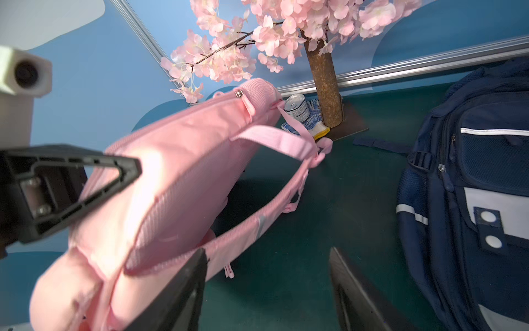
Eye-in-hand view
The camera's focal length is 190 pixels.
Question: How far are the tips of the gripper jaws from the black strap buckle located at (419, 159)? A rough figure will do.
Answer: 366mm

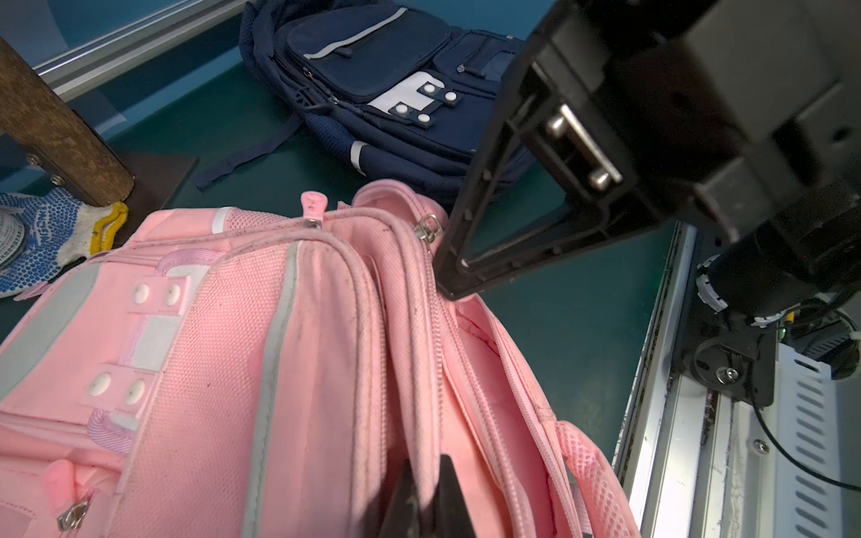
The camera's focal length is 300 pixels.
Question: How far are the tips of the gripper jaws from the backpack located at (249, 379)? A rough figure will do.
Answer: 85mm

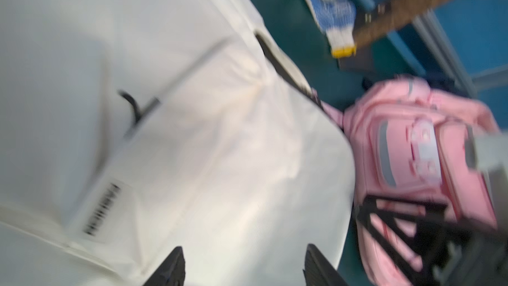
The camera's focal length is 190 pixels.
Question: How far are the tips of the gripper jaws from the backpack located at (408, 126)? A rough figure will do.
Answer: 383mm

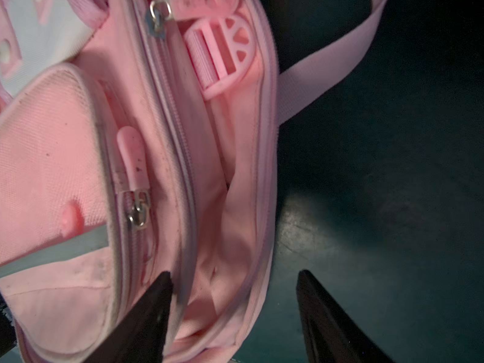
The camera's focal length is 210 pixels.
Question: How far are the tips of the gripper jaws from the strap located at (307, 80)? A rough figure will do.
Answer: 109mm

